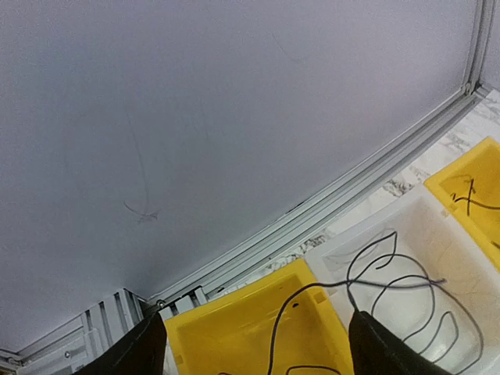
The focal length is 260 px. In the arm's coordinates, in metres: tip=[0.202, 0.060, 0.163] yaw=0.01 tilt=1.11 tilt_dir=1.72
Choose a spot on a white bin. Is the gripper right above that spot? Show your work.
White bin: at (431, 236)
Spot straight below the gripper: (301, 349)
Error right in the image ≈ 0.128 m
Error up in the image ≈ 0.072 m
Image right, in the arm's axes = (cos(yaw), sin(yaw)) = (cos(0.01), sin(0.01)) = (1.000, 0.010)
Image up, in the arm's axes = (-sin(yaw), cos(yaw)) = (-0.010, 1.000)
Move = error right · image right + error up · image up = 0.128 · (1.000, 0.010) + 0.072 · (-0.010, 1.000) = (0.127, 0.073) m
Goal = tip + move = (0.202, 0.060) + (0.127, 0.073) = (0.329, 0.133) m
Distance to move = √(0.127² + 0.073²) = 0.146 m
Lined up (within 0.02 m)? 0.146 ≥ 0.02, so no
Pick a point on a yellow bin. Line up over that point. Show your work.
Yellow bin: at (223, 336)
Spot straight below the gripper: (301, 349)
Error right in the image ≈ -0.076 m
Error up in the image ≈ 0.016 m
Image right, in the arm's axes = (cos(yaw), sin(yaw)) = (cos(0.01), sin(0.01)) = (1.000, 0.010)
Image up, in the arm's axes = (-sin(yaw), cos(yaw)) = (-0.010, 1.000)
Move = error right · image right + error up · image up = -0.076 · (1.000, 0.010) + 0.016 · (-0.010, 1.000) = (-0.076, 0.015) m
Goal = tip + move = (0.202, 0.060) + (-0.076, 0.015) = (0.126, 0.075) m
Distance to move = √((-0.076)² + 0.015²) = 0.077 m
Already lined up (within 0.02 m)? 0.077 ≥ 0.02, so no
